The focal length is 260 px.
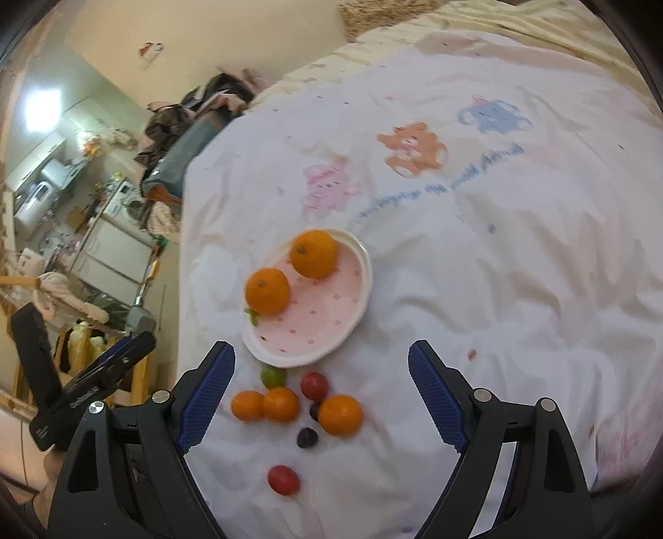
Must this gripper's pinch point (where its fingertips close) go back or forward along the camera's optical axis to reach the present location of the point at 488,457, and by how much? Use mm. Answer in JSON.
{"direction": "back", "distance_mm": 86}

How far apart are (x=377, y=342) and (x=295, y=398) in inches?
4.25

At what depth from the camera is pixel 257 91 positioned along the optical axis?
1.081 metres

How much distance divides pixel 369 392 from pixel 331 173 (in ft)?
1.188

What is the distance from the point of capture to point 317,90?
66.0cm

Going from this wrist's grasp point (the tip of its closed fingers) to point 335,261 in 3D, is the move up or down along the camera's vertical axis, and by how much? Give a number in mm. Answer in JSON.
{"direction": "up", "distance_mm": 55}

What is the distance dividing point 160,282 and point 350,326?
88.51 inches

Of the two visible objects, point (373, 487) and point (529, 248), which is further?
point (529, 248)

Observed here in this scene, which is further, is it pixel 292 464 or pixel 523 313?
pixel 292 464

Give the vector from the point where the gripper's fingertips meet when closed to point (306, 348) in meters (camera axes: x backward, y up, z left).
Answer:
(-0.167, -0.050, 0.019)

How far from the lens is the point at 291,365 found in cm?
26.6

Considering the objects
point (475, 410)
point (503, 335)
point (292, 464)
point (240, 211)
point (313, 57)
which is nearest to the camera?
point (475, 410)

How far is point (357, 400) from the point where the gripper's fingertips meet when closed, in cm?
14.0

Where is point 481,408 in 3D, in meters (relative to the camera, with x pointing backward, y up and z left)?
(-0.062, -0.043, -0.052)

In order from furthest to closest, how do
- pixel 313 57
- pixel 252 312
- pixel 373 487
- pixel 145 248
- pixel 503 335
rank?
pixel 145 248, pixel 313 57, pixel 252 312, pixel 503 335, pixel 373 487

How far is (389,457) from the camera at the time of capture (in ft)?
0.569

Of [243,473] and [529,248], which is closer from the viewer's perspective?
[529,248]

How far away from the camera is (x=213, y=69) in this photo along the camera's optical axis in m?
1.051

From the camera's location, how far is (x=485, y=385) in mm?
166

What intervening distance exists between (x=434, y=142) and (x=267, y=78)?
132.2 cm

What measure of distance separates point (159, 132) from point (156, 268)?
6.143 ft

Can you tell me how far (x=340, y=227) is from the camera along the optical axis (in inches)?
14.28

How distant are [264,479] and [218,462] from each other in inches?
3.18

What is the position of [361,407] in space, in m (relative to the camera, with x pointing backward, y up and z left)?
(-0.215, -0.123, -0.037)

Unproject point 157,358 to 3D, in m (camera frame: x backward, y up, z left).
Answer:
(-1.437, -0.567, 1.134)

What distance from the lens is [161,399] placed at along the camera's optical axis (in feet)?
0.220

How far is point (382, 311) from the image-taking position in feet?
0.865
